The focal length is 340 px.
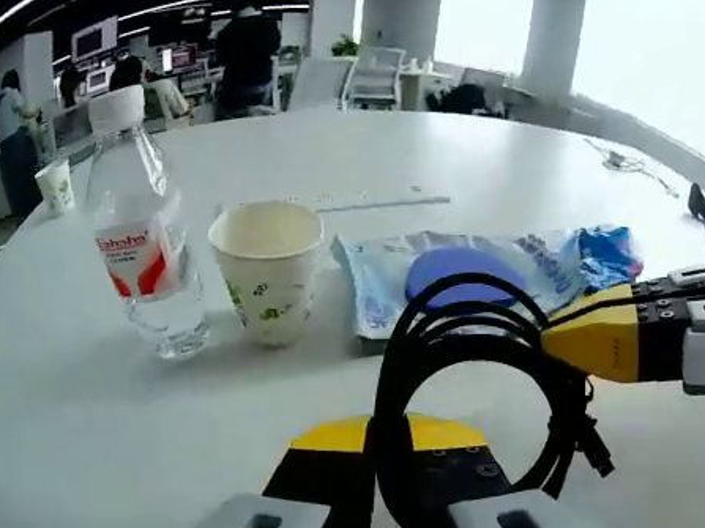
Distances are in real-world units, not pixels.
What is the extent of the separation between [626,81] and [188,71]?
12.046 ft

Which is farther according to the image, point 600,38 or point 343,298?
point 600,38

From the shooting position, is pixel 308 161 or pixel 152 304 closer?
pixel 152 304

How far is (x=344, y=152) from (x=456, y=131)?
1.221ft

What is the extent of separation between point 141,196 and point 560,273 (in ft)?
1.09

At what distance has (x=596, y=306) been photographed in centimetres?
11.6

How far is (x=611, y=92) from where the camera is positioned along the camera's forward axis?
1648 millimetres

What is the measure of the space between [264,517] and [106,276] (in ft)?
1.10

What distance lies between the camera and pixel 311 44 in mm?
4656

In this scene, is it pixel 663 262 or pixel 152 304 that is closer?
pixel 152 304

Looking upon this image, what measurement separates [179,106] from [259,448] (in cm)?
235.4

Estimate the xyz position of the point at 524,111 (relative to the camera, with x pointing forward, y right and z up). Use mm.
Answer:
(2203, 1341, 1237)

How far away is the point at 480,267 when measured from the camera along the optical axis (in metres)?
0.28

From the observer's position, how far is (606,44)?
1.53 meters

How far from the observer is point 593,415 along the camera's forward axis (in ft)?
0.56

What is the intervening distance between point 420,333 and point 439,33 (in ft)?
15.34

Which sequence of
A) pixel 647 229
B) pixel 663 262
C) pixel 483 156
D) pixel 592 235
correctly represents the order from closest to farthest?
pixel 592 235 → pixel 663 262 → pixel 647 229 → pixel 483 156

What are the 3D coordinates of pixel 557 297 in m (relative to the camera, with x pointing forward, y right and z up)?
(0.256, 0.181, -0.029)

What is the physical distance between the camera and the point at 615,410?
6.76 inches

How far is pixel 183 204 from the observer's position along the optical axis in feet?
1.33

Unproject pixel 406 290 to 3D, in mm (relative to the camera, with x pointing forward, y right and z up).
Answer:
(262, 43, -21)

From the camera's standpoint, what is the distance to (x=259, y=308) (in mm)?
201

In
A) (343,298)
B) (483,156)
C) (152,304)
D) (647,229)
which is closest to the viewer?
(152,304)
